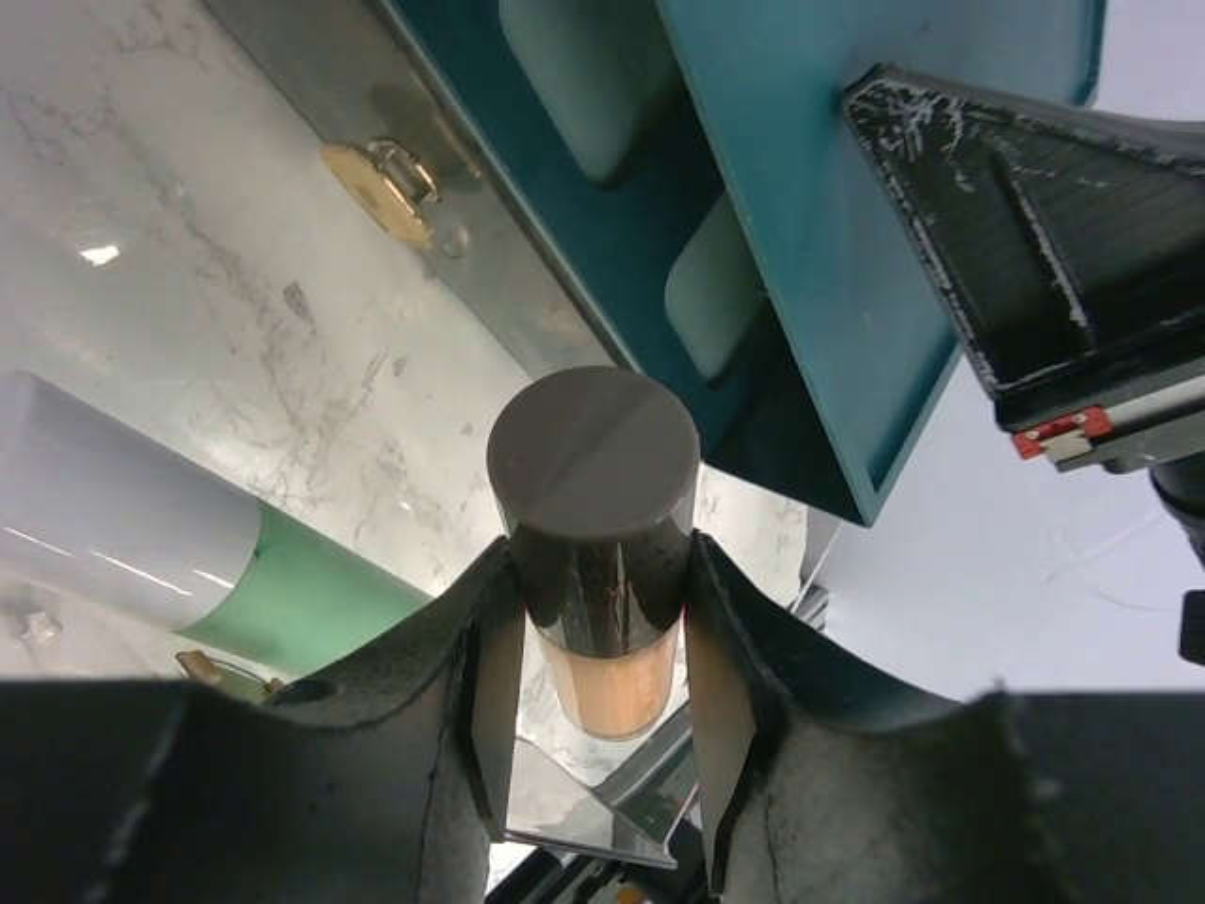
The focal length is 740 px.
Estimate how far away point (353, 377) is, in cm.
27.6
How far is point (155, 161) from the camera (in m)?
0.207
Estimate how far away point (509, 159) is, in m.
0.195
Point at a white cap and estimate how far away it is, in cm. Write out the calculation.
Position in the image: (115, 522)
Edges: (58, 590), (142, 437)
Size in pixels = sqrt((142 - 58)**2 + (590 - 437)**2) = 175 px
Actual size ~ 2.8 cm
Depth = focal length * actual size / size in pixels = 740 * 2.8 / 175 = 11.8 cm
